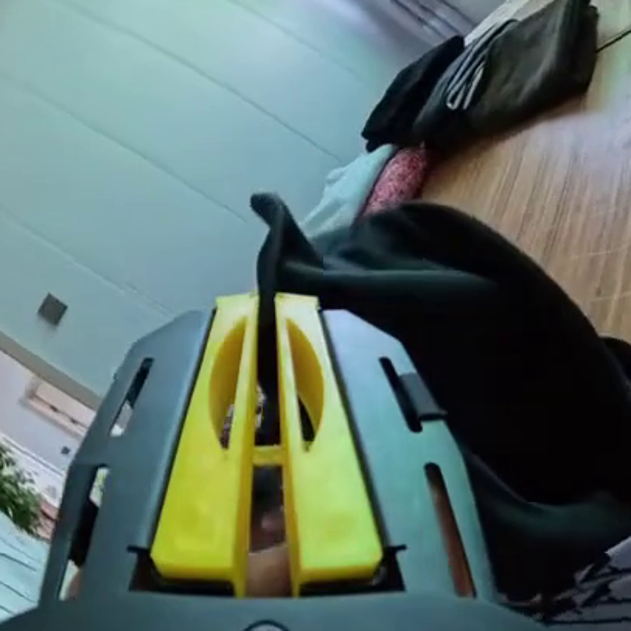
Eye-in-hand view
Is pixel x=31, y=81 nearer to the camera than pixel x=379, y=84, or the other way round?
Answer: Should be pixel x=31, y=81.
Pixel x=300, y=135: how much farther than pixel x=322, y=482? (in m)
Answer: Just about 2.18 metres.
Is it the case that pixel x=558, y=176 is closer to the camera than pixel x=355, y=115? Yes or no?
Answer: Yes
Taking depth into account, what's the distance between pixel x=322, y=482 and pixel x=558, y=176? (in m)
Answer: It comes to 0.74 metres.
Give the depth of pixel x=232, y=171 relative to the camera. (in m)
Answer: It's roughly 2.14 metres from the lens.
